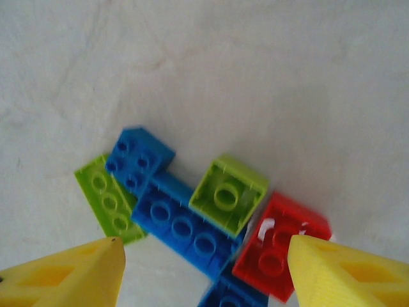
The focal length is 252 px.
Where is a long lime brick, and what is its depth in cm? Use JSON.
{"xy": [109, 201], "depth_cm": 17.7}
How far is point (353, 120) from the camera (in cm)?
12.6
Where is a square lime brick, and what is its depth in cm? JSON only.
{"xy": [227, 192], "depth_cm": 14.0}
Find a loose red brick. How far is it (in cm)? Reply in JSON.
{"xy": [278, 245], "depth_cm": 13.0}
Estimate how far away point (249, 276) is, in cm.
13.7
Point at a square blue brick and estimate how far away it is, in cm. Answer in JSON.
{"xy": [137, 157], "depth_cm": 14.8}
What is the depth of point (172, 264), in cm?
18.0
